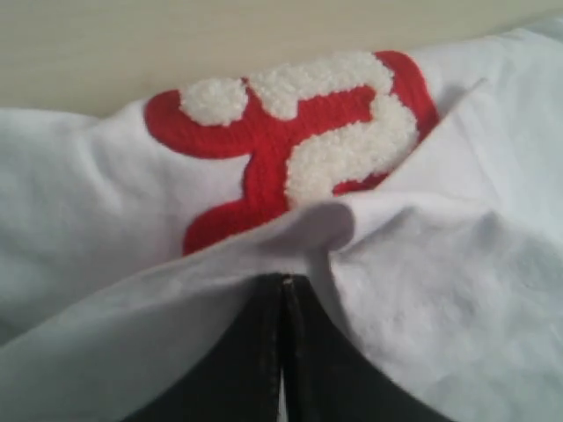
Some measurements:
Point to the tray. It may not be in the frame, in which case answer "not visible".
not visible
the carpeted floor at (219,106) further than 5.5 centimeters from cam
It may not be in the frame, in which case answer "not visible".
not visible
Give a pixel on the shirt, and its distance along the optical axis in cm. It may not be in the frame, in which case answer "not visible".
(456,290), 14.4 centimeters
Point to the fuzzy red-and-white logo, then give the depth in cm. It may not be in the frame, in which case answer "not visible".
(299,140), 12.5 centimeters
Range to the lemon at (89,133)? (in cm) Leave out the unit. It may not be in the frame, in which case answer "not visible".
not visible
